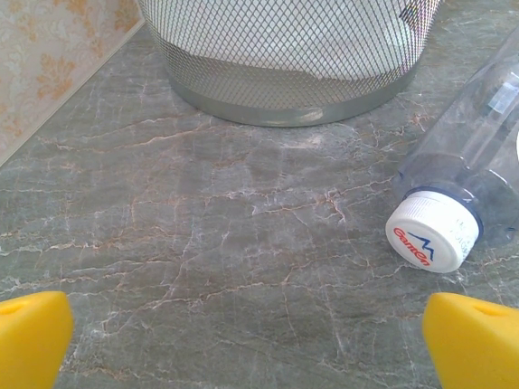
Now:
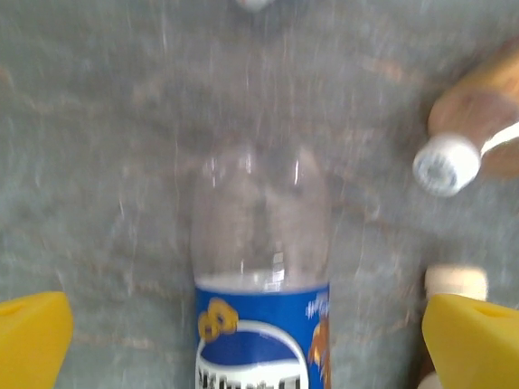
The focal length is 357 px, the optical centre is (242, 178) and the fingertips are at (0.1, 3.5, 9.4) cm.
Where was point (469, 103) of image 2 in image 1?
out of view
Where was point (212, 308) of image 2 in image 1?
out of view
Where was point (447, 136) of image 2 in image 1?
out of view
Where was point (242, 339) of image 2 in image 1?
out of view
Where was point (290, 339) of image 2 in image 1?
out of view
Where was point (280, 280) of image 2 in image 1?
out of view
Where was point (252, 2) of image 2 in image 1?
[442, 264]
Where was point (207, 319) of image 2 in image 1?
out of view
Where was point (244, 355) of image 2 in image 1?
out of view
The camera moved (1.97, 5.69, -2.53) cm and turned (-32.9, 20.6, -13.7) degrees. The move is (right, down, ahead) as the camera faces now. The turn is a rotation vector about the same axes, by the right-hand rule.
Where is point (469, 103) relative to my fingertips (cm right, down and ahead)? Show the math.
Same point in image 1: out of view, so can't triangulate
Estimated depth ≈ 20.7 cm
Right of the camera = (x − centre x) × depth ÷ focal length = (469 − 242) × 20.7 ÷ 357 = 13.2 cm
Down from the camera = (y − centre y) × depth ÷ focal length = (103 − 178) × 20.7 ÷ 357 = -4.3 cm
From the fingertips = (right, down, depth) − fingertips = (13.2, -4.3, 20.7) − (0.1, 3.5, 9.4) = (13.1, -7.8, 11.3) cm
Between the fingers? no
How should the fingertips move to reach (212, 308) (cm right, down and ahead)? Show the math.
Same point in image 1: out of view, so can't triangulate
Estimated depth ≈ 14.7 cm
Right of the camera = (x − centre x) × depth ÷ focal length = (212 − 242) × 14.7 ÷ 357 = -1.2 cm
Down from the camera = (y − centre y) × depth ÷ focal length = (308 − 178) × 14.7 ÷ 357 = 5.4 cm
From the fingertips = (right, down, depth) − fingertips = (-1.2, 5.4, 14.7) − (0.1, 3.5, 9.4) = (-1.3, 1.9, 5.3) cm
Between the fingers? no
